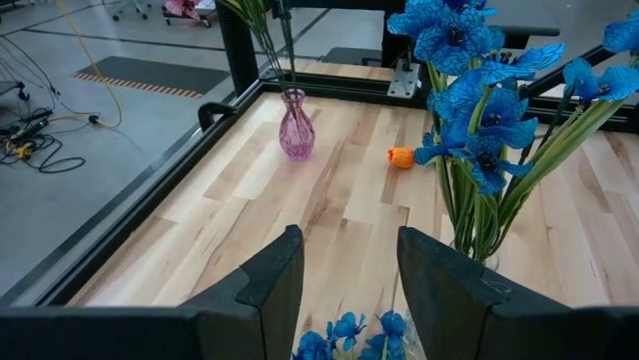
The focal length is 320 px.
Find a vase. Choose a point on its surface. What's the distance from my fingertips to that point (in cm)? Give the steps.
Where the fingertips would meet: at (352, 239), depth ~ 11.0 cm
Vase: at (296, 130), depth ~ 52.4 cm
Ahead = object depth - fingertip depth = 52.4 - 11.0 = 41.4 cm
Right of the fingertips ~ -5.3 cm
Down from the fingertips ~ -10.4 cm
Total distance = sqrt(ahead**2 + right**2 + down**2) = sqrt(41.4**2 + (-5.3)**2 + (-10.4)**2) = 43.0 cm
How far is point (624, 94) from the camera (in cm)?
14.1
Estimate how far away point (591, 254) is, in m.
0.390
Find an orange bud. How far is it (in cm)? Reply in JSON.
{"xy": [400, 154], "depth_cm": 50.6}
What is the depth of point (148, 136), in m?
2.215
